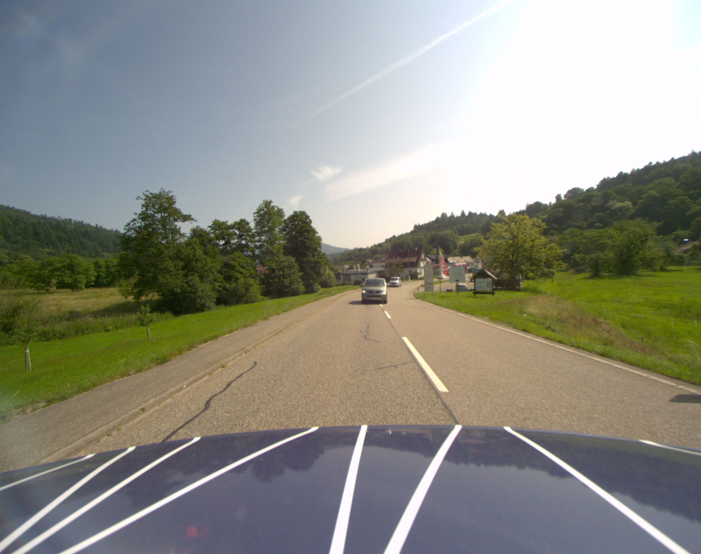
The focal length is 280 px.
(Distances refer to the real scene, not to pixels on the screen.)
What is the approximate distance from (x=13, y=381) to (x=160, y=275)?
26.9m

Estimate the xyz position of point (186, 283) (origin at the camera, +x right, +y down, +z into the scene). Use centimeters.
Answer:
(-2305, 106, 4071)

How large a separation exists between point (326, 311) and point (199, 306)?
108 feet

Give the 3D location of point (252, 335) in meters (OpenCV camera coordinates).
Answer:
(-3.19, 1.91, 9.22)

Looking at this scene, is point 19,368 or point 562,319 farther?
point 19,368

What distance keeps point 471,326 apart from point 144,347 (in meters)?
19.4

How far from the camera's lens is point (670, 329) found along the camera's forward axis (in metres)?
15.0

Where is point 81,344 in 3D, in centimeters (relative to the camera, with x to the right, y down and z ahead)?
(-2239, 567, 2434)

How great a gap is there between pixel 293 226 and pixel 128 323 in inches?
1814

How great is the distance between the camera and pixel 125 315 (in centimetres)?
3555

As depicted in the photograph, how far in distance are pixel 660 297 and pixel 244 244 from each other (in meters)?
62.1

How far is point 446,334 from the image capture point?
8790mm

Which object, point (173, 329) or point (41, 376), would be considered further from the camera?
point (173, 329)

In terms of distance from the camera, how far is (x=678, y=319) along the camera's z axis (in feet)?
57.2

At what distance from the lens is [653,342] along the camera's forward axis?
1275 cm

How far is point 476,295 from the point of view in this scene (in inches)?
1019

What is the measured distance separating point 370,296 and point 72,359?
18317mm

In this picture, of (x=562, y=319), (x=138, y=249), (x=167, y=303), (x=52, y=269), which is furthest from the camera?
(x=52, y=269)

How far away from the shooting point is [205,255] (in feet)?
145

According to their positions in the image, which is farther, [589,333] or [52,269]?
[52,269]

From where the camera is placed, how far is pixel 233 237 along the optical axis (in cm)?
5415

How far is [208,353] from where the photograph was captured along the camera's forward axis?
700cm

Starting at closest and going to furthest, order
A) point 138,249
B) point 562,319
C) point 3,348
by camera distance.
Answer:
1. point 562,319
2. point 3,348
3. point 138,249
